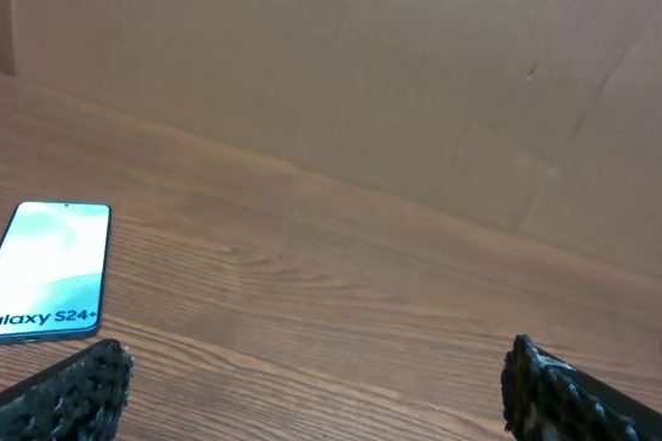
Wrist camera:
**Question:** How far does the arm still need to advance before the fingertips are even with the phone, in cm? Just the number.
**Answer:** 15.3

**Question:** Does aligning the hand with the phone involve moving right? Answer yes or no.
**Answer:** No

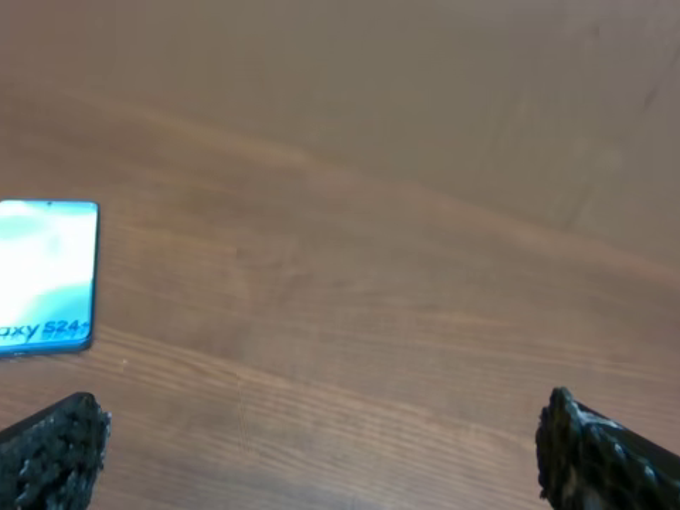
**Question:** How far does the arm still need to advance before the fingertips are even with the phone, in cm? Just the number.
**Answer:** 17.7

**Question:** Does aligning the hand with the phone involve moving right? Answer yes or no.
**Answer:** No

